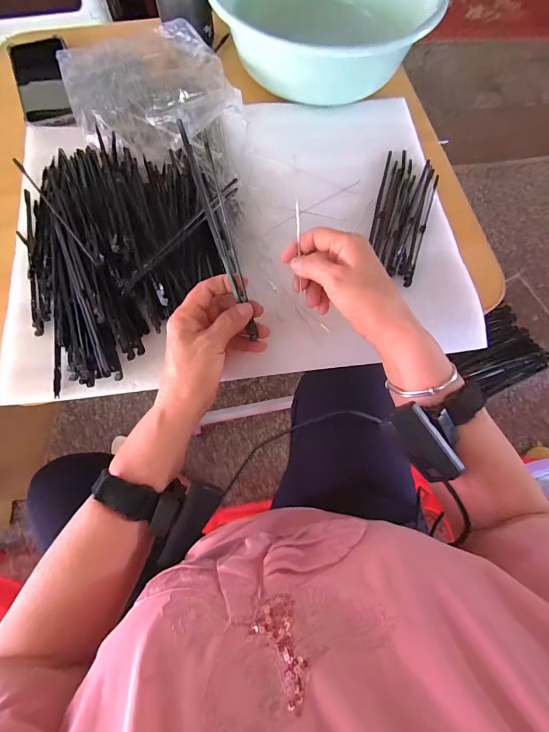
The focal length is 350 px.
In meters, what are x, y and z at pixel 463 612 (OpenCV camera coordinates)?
(0.104, 0.135, 0.193)

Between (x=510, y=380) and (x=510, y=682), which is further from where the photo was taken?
(x=510, y=380)

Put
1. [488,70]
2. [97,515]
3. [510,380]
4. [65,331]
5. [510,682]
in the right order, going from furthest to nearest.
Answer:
[488,70]
[510,380]
[65,331]
[97,515]
[510,682]

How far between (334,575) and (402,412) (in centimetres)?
14.2

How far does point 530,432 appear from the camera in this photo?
1095 mm

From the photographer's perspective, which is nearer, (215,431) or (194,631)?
(194,631)

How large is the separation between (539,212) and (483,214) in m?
0.27

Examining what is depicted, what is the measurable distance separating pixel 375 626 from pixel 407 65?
189.9 cm

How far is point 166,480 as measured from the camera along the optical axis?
0.30m

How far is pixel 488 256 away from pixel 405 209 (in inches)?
4.56

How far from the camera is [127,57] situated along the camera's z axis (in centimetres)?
49.1

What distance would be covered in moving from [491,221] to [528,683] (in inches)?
57.55

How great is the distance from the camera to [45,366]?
367 millimetres

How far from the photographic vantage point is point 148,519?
0.29m

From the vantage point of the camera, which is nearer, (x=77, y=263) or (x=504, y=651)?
(x=504, y=651)

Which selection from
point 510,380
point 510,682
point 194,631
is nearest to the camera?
point 510,682

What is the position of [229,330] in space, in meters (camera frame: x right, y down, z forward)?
(-0.040, -0.031, 0.313)

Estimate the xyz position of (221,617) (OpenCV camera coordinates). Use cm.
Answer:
(-3.1, 14.4, 20.2)

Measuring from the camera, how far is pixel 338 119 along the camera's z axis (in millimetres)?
476

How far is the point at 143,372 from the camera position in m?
0.36

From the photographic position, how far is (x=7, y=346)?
0.36m

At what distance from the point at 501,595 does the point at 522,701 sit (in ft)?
0.20

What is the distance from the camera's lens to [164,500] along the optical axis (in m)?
0.29
